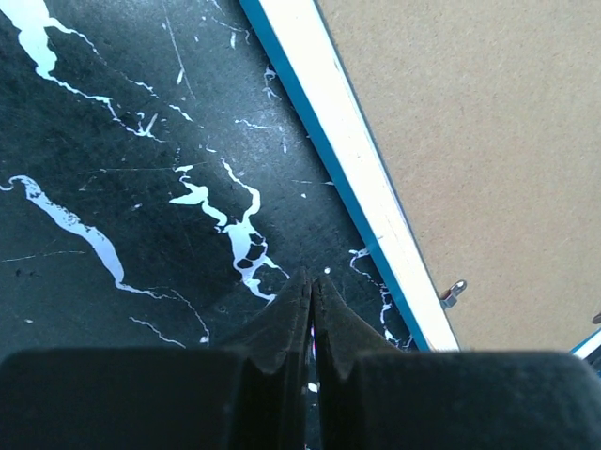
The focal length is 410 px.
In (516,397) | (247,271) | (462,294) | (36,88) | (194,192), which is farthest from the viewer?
(462,294)

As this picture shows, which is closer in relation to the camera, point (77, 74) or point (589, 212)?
point (77, 74)

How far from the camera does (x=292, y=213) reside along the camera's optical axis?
167 millimetres

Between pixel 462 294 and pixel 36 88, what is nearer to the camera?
pixel 36 88

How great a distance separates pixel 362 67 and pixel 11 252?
0.134m

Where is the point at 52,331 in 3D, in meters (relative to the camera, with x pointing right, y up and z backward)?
(-0.090, -0.039, -0.149)

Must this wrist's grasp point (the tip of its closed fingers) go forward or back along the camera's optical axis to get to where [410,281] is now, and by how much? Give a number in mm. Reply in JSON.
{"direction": "forward", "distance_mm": 41}

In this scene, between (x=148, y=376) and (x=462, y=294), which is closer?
(x=148, y=376)

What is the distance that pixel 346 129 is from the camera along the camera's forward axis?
0.152 metres

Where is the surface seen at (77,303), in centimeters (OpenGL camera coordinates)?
(-8.0, -2.8, -14.9)

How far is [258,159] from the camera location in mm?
154

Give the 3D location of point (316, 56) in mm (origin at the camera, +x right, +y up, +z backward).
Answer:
(6, 57, -138)

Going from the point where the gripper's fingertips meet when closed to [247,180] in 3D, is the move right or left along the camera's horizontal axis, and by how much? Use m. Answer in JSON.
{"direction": "left", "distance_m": 0.024}

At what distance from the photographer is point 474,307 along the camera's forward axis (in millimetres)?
215

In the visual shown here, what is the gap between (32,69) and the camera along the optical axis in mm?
119

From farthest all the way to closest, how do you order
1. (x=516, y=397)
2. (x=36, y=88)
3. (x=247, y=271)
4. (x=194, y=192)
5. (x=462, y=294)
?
(x=462, y=294)
(x=247, y=271)
(x=194, y=192)
(x=36, y=88)
(x=516, y=397)

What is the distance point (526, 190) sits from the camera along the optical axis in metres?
0.194

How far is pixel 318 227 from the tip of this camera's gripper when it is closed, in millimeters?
31

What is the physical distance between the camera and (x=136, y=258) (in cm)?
15.1

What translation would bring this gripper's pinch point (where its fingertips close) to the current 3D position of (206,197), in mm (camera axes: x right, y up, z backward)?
(-39, 29, -3)

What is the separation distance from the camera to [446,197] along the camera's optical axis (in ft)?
0.590

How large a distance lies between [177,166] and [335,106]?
0.198ft

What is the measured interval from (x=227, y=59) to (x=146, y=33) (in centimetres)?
2.5

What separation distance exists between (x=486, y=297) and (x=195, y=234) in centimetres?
15.7

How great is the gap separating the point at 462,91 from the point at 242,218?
0.335ft

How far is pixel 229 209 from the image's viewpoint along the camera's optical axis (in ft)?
0.514
